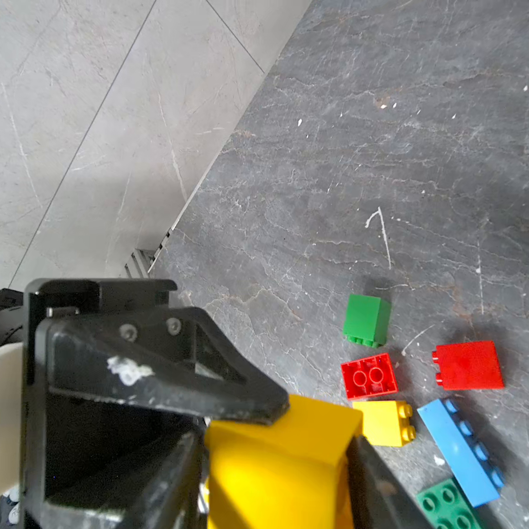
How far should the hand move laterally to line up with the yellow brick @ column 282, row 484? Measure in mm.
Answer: Right: 1 mm
